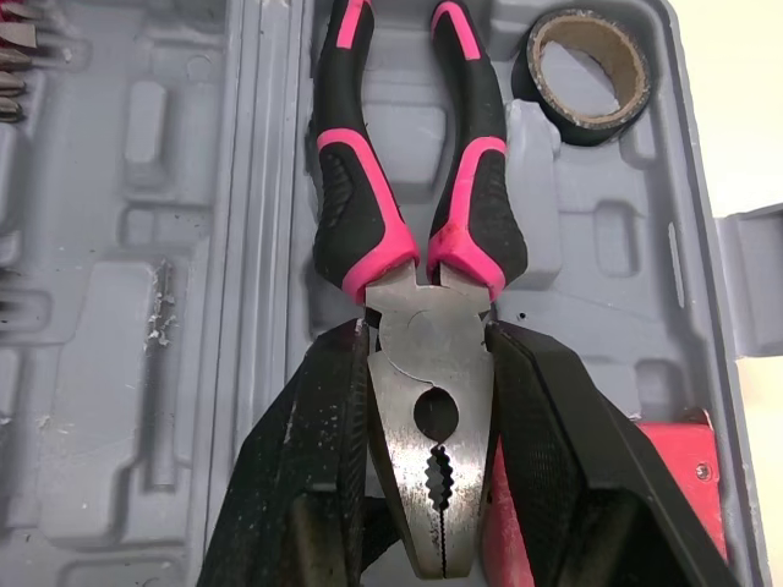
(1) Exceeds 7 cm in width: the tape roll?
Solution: no
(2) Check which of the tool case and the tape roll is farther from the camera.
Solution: the tape roll
